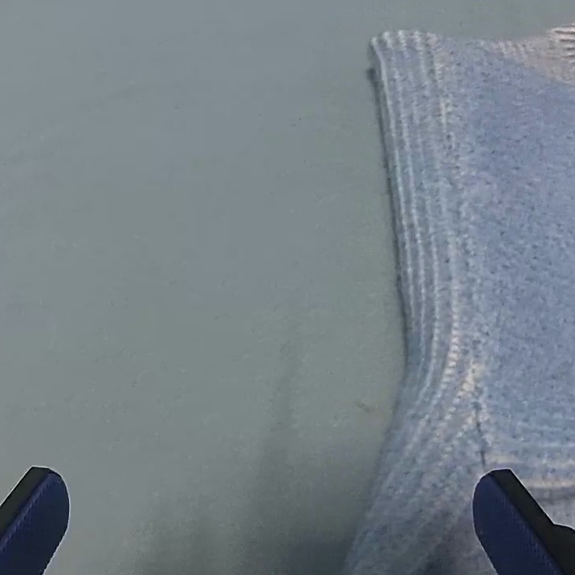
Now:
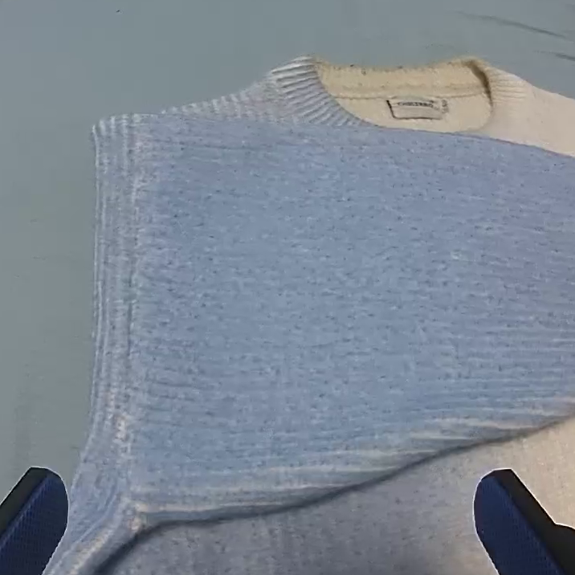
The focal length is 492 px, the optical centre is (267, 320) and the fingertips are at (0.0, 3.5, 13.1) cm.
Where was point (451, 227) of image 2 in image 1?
out of view
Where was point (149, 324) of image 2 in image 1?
[491, 264]
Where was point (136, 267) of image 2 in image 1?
[463, 199]
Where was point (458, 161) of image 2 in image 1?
out of view
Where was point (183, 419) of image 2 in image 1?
[532, 379]
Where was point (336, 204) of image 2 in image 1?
out of view
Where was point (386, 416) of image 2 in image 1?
out of view
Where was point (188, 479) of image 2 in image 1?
[549, 450]
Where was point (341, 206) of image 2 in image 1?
out of view
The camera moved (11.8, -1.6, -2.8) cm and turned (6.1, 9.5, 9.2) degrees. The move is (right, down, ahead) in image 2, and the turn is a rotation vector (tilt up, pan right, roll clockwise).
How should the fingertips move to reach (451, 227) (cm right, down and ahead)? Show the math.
In image 1: out of view, so can't triangulate
Estimated depth ≈ 27.5 cm
Right of the camera ≈ 11.0 cm
Down from the camera ≈ -5.5 cm
Offset = (right, down, depth) - fingertips = (11.0, -5.5, 27.5) - (0.0, 3.5, 13.1) = (11.0, -9.0, 14.4) cm
Would the fingertips close on that exact spot? no
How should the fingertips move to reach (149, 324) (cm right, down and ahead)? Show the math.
In image 1: (491, 264)
Lens distortion: large, but it has little effect on this depth
With the camera's turn undone = (491, 264) rotated by (-6.1, -9.5, -9.2) degrees = (391, 292)
Shift in x = 391 - 149 = 242 px
Pixels from centre = 391 - 267 = 124 px
Depth = (focal length * move right - pixels from centre * move ahead) / shift = (492 * 11.8 - 124 * (-2.8)) / 242 = (5805.6 - (-347.2)) / 242 = 6152.8 / 242 = 25.4 cm
Right of the camera = (x - centre x) * depth / focal length = (149 - 267) * 25.4 / 492 = -6.1 cm
Down from the camera = (y - centre y) * depth / focal length = (324 - 320) * 25.4 / 492 = 0.2 cm
Offset = (right, down, depth) - fingertips = (-6.1, 0.2, 25.4) - (0.0, 3.5, 13.1) = (-6.1, -3.3, 12.3) cm
Would the fingertips close on that exact spot? no
